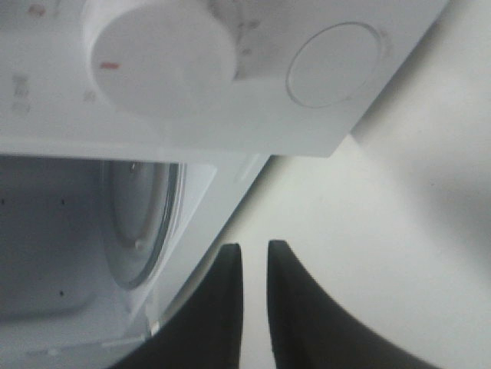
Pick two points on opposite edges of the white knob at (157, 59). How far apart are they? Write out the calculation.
Real size ~ 3.4 cm
Opposite edges: (91, 59), (235, 59)
Apparent size = 235 - 91 = 144 px
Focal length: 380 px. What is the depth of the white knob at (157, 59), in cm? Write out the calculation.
Distance = focal length * real size / apparent size = 380 * 3.4 / 144 = 9.0 cm
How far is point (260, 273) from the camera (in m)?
0.246
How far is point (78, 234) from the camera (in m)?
0.457
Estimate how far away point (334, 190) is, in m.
0.195
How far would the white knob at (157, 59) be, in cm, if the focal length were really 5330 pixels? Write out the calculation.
Distance = focal length * real size / apparent size = 5330 * 3.4 / 144 = 125.8 cm
